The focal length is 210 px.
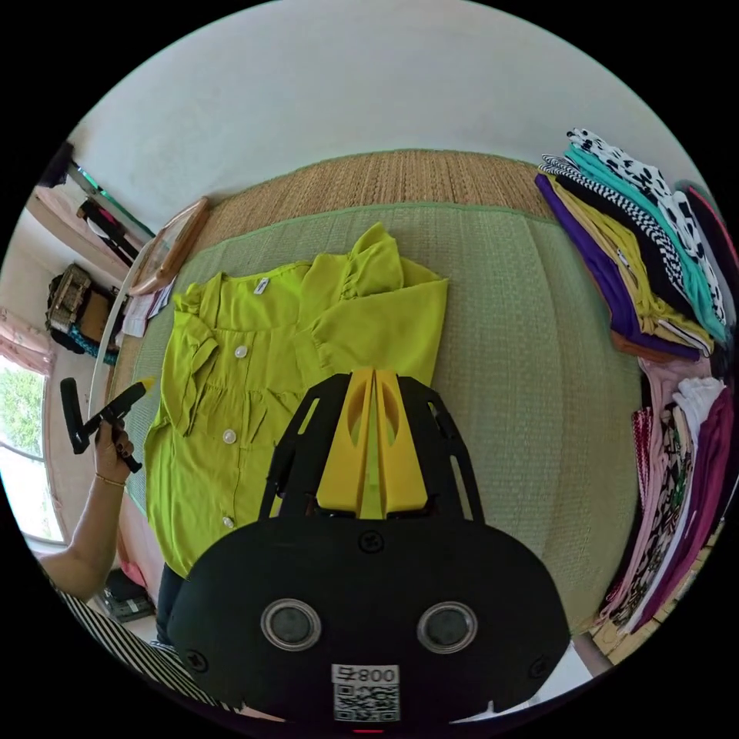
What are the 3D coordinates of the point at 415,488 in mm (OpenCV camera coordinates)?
(14, 36, 62)

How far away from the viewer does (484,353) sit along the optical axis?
238 mm

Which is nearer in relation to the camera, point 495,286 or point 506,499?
point 506,499

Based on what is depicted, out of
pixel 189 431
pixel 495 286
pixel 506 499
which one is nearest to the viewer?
pixel 506 499

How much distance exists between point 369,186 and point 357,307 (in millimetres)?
328

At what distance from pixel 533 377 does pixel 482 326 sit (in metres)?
0.09

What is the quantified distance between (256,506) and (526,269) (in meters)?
0.52

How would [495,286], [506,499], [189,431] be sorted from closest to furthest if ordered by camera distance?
[506,499] → [495,286] → [189,431]

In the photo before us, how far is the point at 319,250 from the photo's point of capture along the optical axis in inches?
13.07

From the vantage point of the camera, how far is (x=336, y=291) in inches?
10.87

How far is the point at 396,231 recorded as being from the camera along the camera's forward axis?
307 millimetres

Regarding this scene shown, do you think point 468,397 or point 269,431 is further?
point 269,431

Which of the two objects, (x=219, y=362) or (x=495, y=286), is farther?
(x=219, y=362)

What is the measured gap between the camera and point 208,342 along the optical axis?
331 millimetres

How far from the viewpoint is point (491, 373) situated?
0.758ft

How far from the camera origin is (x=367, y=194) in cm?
34.7

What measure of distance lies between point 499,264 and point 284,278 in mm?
340

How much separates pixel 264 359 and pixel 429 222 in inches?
13.55

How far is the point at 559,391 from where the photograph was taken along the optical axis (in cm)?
20.3

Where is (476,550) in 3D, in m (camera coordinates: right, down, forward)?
(0.027, 0.046, 0.041)

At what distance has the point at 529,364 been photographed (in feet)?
0.72

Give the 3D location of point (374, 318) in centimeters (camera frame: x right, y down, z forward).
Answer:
(0.2, -6.7, 25.2)

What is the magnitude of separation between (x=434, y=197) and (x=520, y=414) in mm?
394
